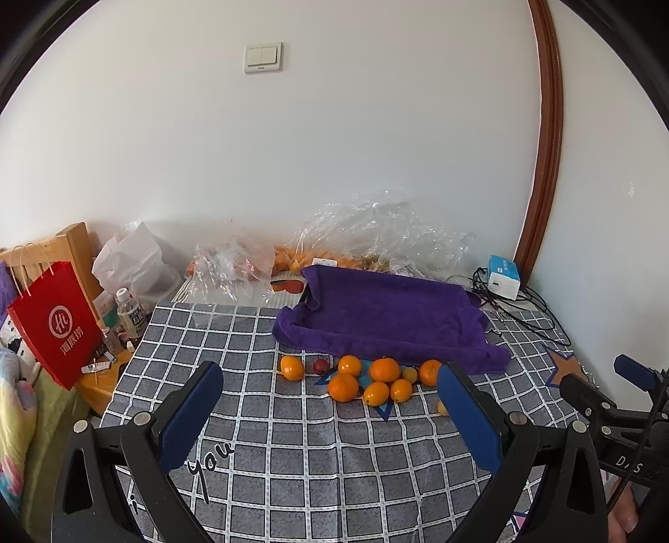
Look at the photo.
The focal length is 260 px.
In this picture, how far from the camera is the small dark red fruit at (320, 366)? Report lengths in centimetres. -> About 34.8 cm.
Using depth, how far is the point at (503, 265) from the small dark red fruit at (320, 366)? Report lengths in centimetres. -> About 56.6 cm.
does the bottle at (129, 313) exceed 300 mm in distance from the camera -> Yes.
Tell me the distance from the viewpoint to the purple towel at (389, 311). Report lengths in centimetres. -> About 48.2 cm.
